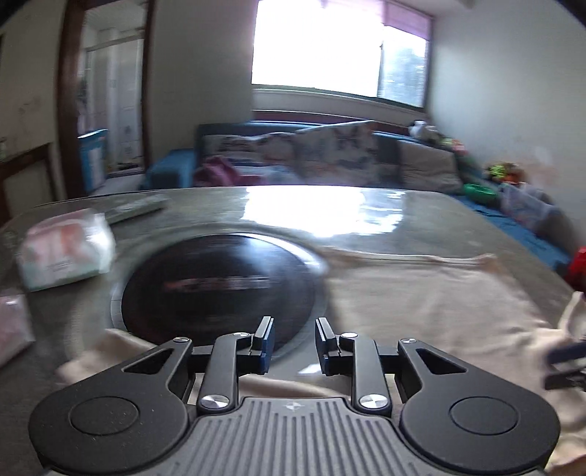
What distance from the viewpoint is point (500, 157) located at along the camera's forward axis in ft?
5.846

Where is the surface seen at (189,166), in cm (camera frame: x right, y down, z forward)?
(-56.2, -48.5, 132.8)

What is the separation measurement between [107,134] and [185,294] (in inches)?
162.98

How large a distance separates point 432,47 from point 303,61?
161.7 cm

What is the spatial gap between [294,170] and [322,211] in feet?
4.526

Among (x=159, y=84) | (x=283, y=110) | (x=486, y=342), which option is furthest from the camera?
(x=283, y=110)

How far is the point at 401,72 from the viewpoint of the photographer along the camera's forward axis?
2372mm

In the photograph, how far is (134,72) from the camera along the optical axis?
8.893 feet

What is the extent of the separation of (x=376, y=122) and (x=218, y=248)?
2.470 meters

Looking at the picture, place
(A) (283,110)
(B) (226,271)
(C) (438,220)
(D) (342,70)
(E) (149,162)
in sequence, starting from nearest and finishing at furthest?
(B) (226,271)
(C) (438,220)
(E) (149,162)
(A) (283,110)
(D) (342,70)

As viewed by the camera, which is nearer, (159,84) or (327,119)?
(159,84)

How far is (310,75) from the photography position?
2.293 m

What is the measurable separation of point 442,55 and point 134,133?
4.257 metres

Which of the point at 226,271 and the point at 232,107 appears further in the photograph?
the point at 232,107

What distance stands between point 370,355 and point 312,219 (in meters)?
0.369

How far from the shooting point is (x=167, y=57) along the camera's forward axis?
1.371 m

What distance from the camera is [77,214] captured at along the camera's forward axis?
267 mm

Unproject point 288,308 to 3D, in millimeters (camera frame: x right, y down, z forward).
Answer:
(-6, 50, 266)

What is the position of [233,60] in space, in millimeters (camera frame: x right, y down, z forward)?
(-428, -1393, 1523)

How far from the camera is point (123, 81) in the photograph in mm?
2788

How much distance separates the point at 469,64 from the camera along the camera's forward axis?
177.5 centimetres

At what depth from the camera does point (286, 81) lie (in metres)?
2.293

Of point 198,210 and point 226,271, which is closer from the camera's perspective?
point 226,271
